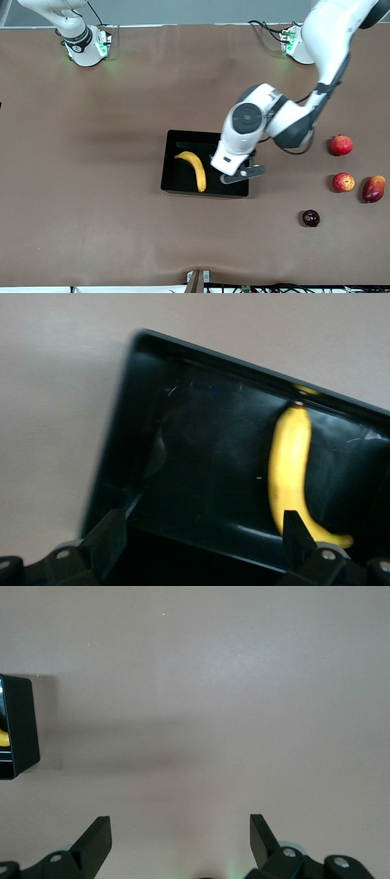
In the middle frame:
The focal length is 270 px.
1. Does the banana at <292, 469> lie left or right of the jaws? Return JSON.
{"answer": "right"}
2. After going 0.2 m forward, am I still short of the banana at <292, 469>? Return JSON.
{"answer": false}
